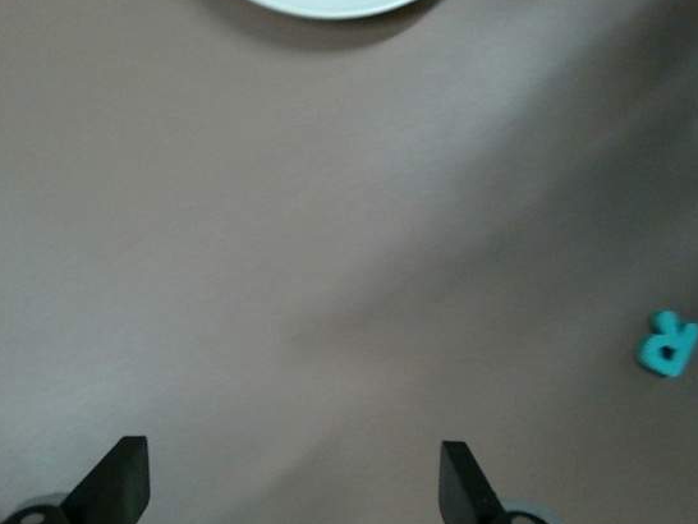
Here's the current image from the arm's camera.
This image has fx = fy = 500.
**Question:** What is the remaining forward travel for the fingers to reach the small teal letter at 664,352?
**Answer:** approx. 12.9cm

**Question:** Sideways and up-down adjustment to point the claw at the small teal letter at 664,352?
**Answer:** right 21.1cm, up 0.7cm

